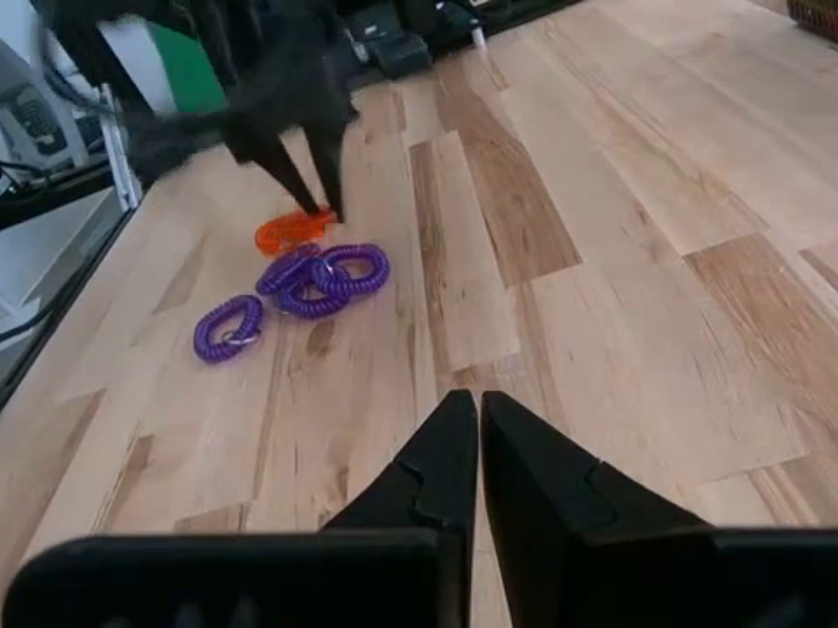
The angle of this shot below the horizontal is 37 degrees.
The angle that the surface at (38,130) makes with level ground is 73 degrees.
